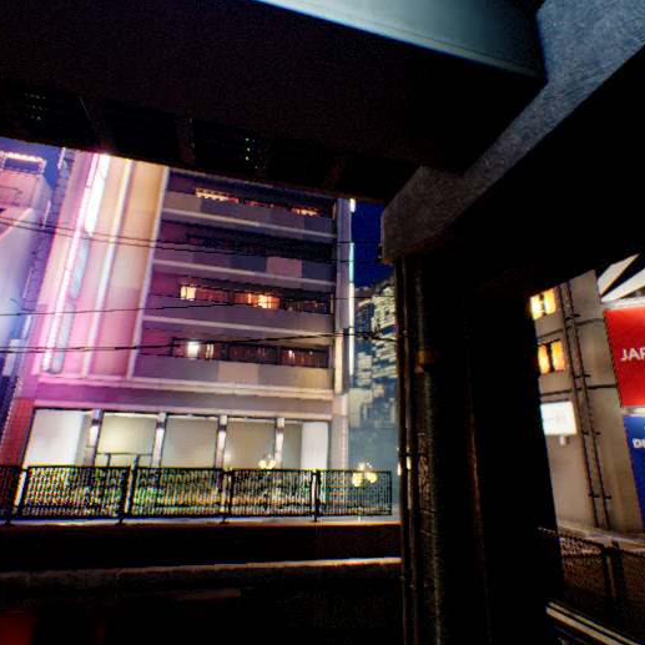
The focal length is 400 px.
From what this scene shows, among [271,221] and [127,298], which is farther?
[271,221]

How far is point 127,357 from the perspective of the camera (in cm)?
1974

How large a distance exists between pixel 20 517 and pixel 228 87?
10.1 metres

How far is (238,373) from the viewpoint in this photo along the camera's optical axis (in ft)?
67.9

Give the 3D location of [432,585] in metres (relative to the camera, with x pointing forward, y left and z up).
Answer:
(8.16, -2.22, -5.35)

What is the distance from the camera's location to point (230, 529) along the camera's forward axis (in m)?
9.50

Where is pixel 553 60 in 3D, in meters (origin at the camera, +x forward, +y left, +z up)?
(5.40, -3.15, 3.58)

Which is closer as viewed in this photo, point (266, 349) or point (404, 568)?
point (404, 568)

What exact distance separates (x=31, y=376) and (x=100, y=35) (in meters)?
18.1

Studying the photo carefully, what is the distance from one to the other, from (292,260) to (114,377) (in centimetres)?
1111

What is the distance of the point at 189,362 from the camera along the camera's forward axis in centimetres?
2024

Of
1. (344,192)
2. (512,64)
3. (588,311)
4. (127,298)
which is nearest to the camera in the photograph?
(512,64)

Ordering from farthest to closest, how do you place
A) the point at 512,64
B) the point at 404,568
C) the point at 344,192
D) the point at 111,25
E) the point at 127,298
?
the point at 127,298
the point at 344,192
the point at 404,568
the point at 512,64
the point at 111,25

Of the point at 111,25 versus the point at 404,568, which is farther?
the point at 404,568

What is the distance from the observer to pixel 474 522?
8292 millimetres

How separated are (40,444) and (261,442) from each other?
41.2ft

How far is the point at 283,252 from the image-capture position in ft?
81.7

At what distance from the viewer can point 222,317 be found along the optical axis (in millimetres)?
21300

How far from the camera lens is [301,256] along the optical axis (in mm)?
25320

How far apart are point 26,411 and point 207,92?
1837 centimetres

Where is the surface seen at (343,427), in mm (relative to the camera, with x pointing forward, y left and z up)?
(21527, -1120, -5636)

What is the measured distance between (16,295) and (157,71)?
1001 inches

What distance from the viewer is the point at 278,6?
4.70 metres
